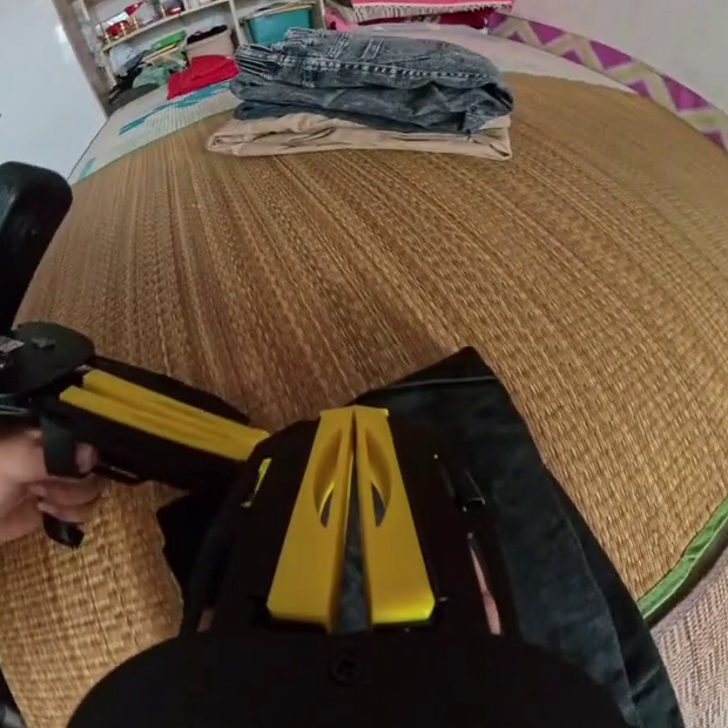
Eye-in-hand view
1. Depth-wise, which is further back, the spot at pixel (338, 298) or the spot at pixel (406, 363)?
The spot at pixel (338, 298)
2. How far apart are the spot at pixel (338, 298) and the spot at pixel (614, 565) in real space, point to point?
About 0.269 metres
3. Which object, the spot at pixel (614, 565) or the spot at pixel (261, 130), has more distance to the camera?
The spot at pixel (261, 130)
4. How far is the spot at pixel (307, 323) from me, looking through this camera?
About 0.247 metres
